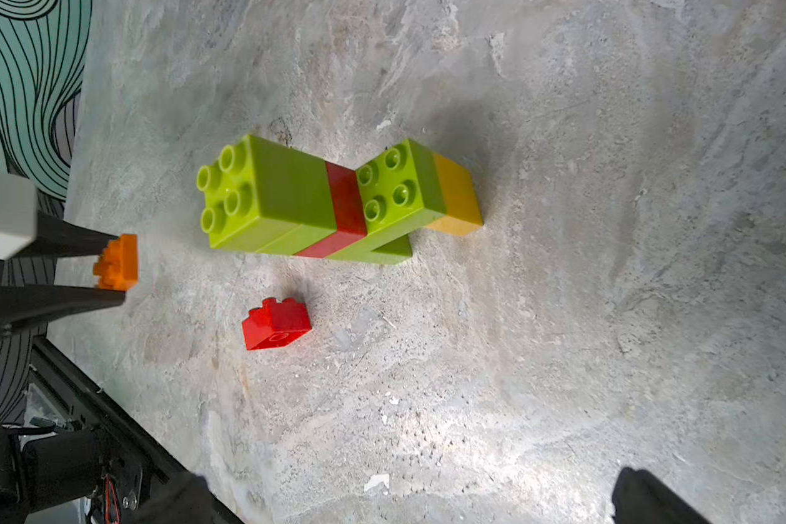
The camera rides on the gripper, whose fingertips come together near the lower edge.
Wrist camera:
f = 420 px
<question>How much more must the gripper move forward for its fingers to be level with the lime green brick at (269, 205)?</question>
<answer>around 8.1 centimetres</answer>
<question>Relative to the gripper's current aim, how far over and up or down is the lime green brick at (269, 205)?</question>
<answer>left by 5.0 centimetres; up by 3.5 centimetres</answer>
